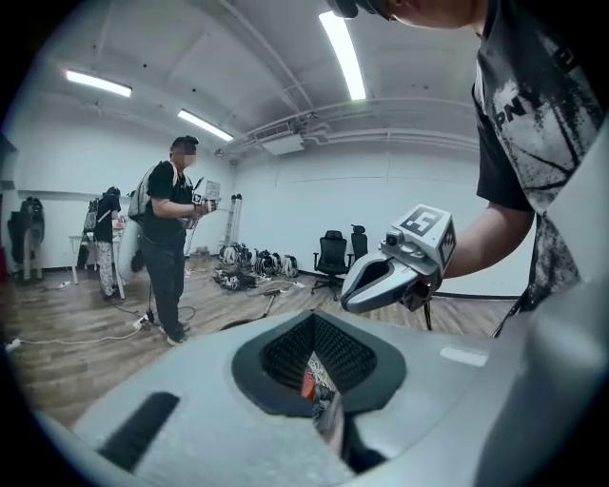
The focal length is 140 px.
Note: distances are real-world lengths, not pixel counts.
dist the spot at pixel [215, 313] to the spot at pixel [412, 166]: 3.80 m
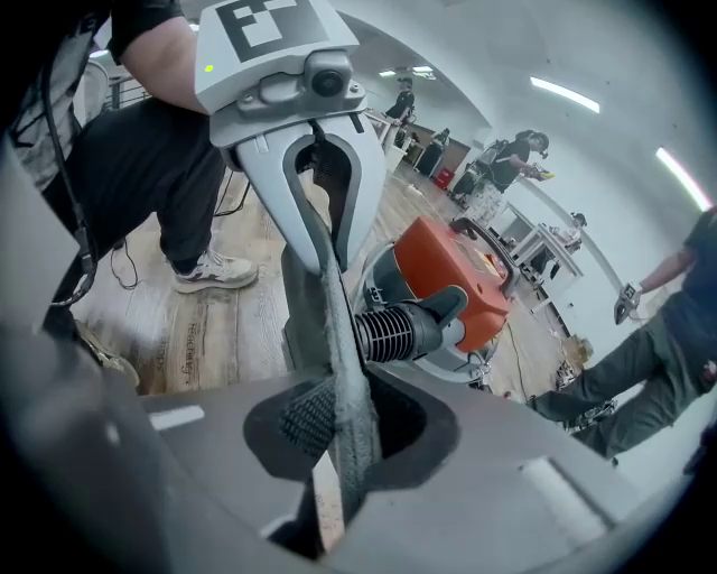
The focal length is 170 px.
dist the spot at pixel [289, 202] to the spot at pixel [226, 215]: 0.84 m
